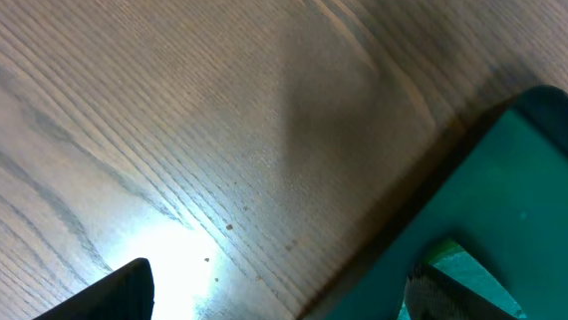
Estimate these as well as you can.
What depth would a depth sensor at the camera report for pixel [36, 14]?
[1] 235 mm [2] 454 mm
1
So how far away from us is pixel [20, 38] in this picture?
[1] 122 mm [2] 235 mm
2
Measure how far pixel [519, 88] and pixel [36, 14] are from each other.
[1] 1935 mm [2] 643 mm [3] 371 mm [4] 1116 mm
3
Could you estimate how far pixel [358, 306] is from the camera?
[1] 240 mm [2] 121 mm
1
What is the distance between the camera and pixel [376, 281]?
[1] 511 mm [2] 241 mm
2
